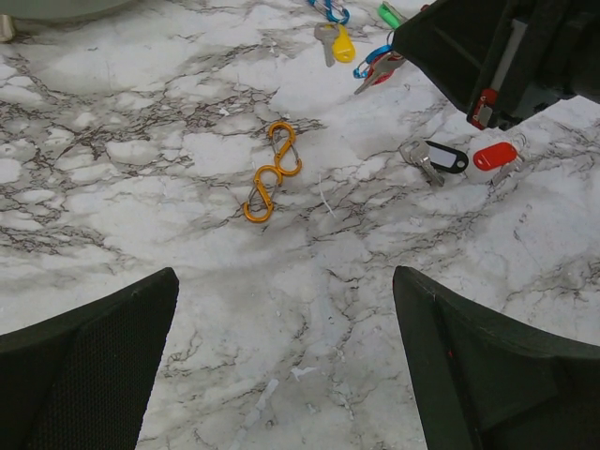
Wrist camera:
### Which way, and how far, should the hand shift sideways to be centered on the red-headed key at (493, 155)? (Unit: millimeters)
right 194 millimeters

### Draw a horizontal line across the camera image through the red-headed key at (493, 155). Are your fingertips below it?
yes

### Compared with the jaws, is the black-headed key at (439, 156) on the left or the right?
right

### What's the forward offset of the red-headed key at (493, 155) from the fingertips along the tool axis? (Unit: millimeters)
roughly 200 millimeters

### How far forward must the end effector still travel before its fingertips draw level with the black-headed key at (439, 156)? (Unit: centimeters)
roughly 18.2 centimeters

